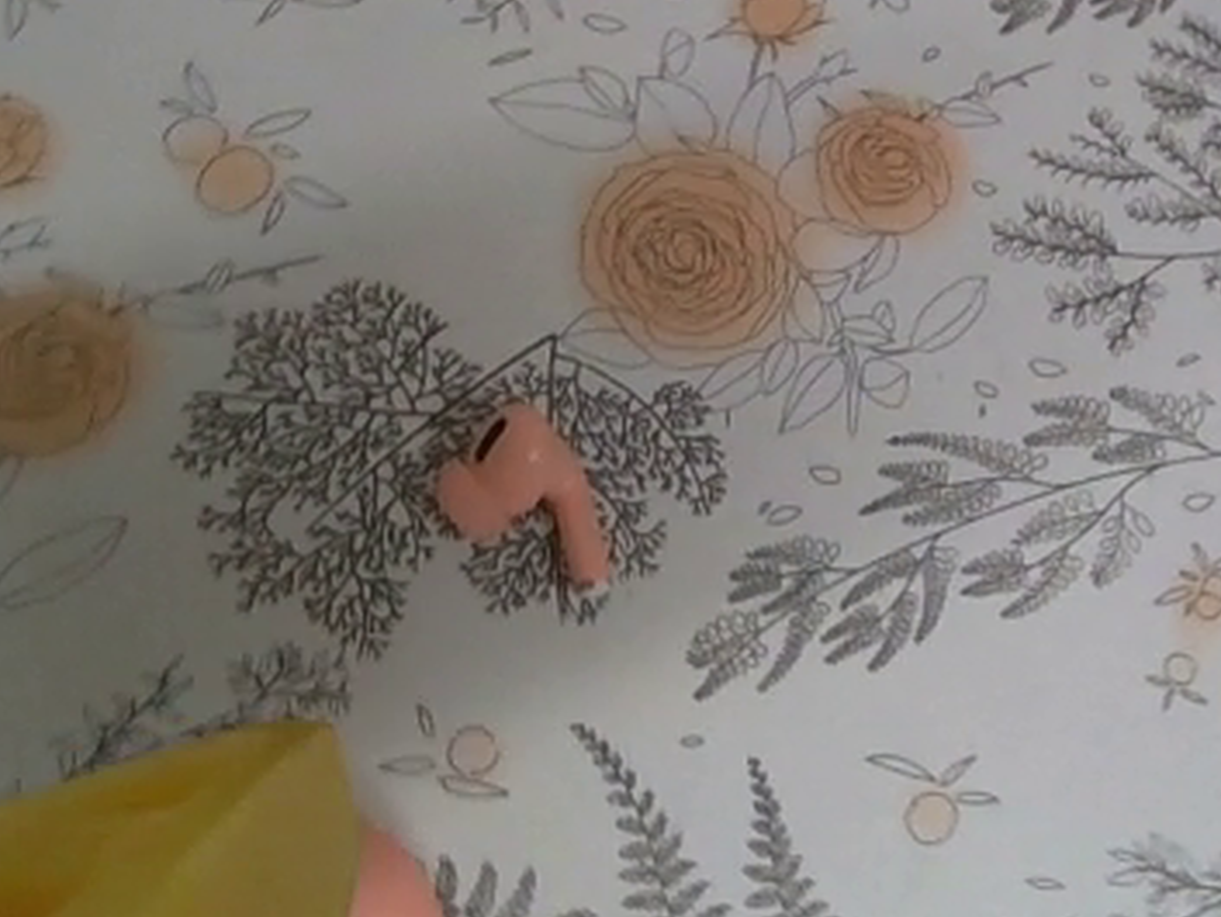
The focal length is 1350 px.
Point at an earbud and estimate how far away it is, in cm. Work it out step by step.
Position in the image: (520, 468)
Edges: (475, 445), (603, 581)
Apparent size = sqrt((603 - 475)^2 + (581 - 445)^2) = 187 px
Real size: about 2.9 cm
Distance = focal length * real size / apparent size = 1350 * 2.9 / 187 = 20.9 cm
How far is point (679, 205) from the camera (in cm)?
24.5
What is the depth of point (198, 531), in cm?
20.7
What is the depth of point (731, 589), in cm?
22.2
